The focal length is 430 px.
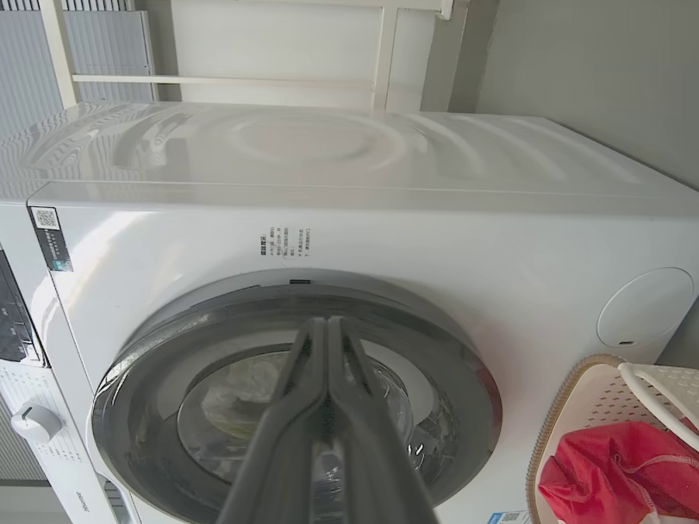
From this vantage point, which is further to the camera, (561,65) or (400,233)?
(561,65)

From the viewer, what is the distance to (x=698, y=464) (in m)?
0.38

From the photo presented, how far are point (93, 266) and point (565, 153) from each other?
54.3 cm

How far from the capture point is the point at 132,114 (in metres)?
0.58

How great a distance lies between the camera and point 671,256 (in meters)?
0.41

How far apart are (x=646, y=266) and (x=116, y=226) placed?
482 millimetres

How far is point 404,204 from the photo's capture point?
0.38 metres

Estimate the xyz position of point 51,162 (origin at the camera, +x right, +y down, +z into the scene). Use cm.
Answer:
(-30.9, -10.4, 41.0)

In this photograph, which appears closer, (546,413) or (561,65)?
(546,413)

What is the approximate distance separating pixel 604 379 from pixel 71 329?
0.55 meters

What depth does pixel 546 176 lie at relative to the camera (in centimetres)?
46.6

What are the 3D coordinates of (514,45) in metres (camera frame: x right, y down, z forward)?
(0.304, -0.402, 0.799)

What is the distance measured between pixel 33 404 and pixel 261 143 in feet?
1.35

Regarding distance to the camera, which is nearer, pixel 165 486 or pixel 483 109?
pixel 165 486

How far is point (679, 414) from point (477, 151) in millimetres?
335

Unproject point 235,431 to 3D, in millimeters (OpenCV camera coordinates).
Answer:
(-141, 210, 513)

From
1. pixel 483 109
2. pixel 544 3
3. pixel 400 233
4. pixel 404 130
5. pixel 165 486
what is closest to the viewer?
pixel 400 233

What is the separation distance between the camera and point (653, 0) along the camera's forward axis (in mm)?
509

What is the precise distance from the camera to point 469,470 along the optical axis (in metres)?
0.52

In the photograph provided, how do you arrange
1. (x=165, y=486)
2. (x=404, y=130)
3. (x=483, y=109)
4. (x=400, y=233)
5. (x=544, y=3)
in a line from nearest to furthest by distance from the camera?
(x=400, y=233)
(x=165, y=486)
(x=404, y=130)
(x=544, y=3)
(x=483, y=109)

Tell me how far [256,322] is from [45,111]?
946mm

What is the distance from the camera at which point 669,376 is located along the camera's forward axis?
0.42 metres

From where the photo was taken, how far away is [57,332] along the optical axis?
1.319 feet
